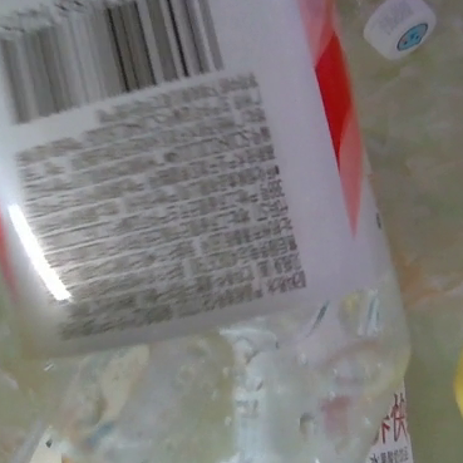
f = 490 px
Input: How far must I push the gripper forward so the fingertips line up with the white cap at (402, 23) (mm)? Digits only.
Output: 169
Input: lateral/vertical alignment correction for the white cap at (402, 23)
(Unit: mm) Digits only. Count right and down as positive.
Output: (92, -42)
